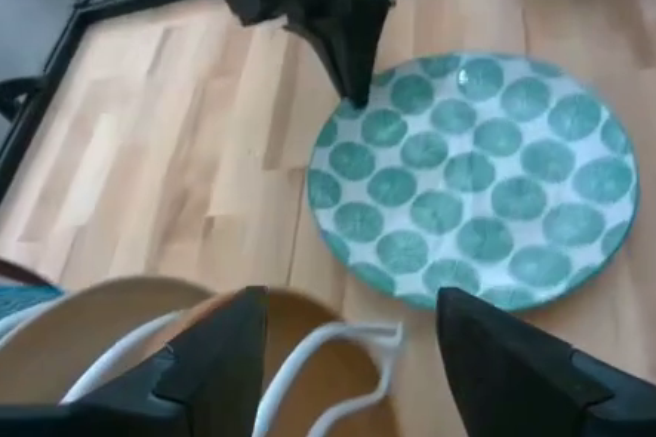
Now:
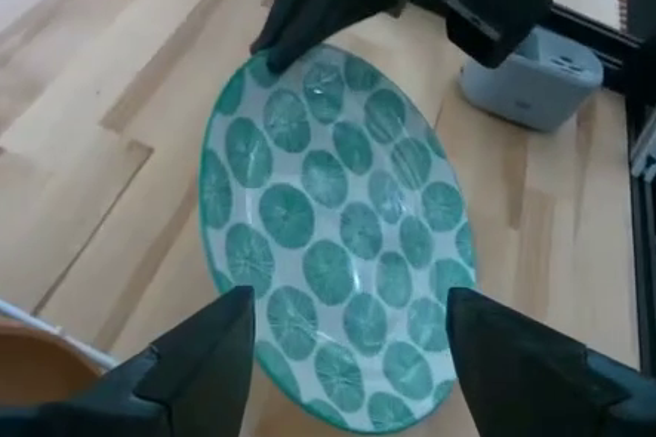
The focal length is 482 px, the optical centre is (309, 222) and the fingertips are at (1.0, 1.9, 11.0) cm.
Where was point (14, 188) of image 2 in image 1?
[231, 239]
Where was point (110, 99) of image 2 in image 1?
[261, 151]
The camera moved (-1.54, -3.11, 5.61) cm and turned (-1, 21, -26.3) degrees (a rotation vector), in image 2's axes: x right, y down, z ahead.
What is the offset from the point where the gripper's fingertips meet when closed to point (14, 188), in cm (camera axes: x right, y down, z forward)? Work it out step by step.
In image 1: (231, 239)
Lens distortion: small
With the camera's turn undone = (231, 239) rotated by (1, -21, 26.3) degrees = (38, 147)
Disparity in y = 147 - 188 = -41 px
Pixels from centre = 147 - 222 = -75 px
Depth = (focal length × move down - pixels from centre × move ahead) / disparity = (482 × (-3.11) - (-75) × 5.61) / (-41) = (-1499.02 - (-420.75)) / (-41) = -1078.27 / (-41) = 26.3 cm
Right of the camera ≈ -16.3 cm
Down from the camera ≈ -1.9 cm
Offset = (right, down, depth) - fingertips = (-16.3, -1.9, 26.3) - (1.0, 1.9, 11.0) = (-17.3, -3.8, 15.3) cm
Between the fingers? no
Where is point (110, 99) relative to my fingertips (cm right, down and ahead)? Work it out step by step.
In image 1: (261, 151)
Lens distortion: small
With the camera's turn undone = (261, 151) rotated by (1, -21, 26.3) degrees = (118, 77)
Disparity in y = 77 - 99 = -22 px
Pixels from centre = 77 - 222 = -145 px
Depth = (focal length × move down - pixels from centre × move ahead) / disparity = (482 × (-3.11) - (-145) × 5.61) / (-22) = (-1499.02 - (-813.45)) / (-22) = -685.57 / (-22) = 31.2 cm
Right of the camera = (x - centre x) × depth / focal length = (110 - 309) × 31.2 / 482 = -12.9 cm
Down from the camera = (y - centre y) × depth / focal length = (99 - 222) × 31.2 / 482 = -8.0 cm
Offset = (right, down, depth) - fingertips = (-12.9, -8.0, 31.2) - (1.0, 1.9, 11.0) = (-13.9, -9.9, 20.2) cm
Between the fingers? no
